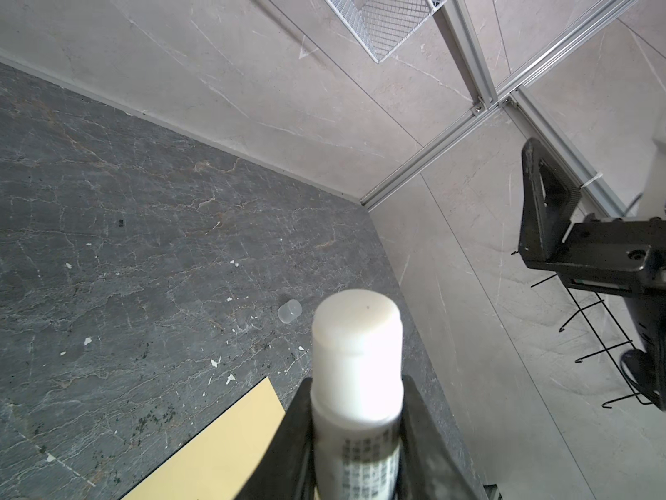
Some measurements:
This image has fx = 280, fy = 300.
Query: Point (85, 389) — depth? Give it in centimetres.
Result: approx. 25.2 centimeters
Query: Work out how far point (394, 158) is from the camera's viewpoint. Give it in centimetres.
Result: approx. 74.7 centimeters
Query: How big is the depth gap between point (407, 143) and point (120, 182)? Give it in centimetres.
Result: approx. 35.9 centimeters
Query: In this image, is point (664, 311) over 9 centimeters away from the camera? True or false?
Result: true
Query: How far back from the lens is point (535, 101)? Give it in centimetres.
Result: approx. 59.0 centimeters
Query: Please give distance of point (535, 101) from point (664, 311). Give it in centimetres.
Result: approx. 63.0 centimeters
Query: What's the distance to point (493, 454) from the camera position? Give it in centimetres.
Result: approx. 61.8 centimeters
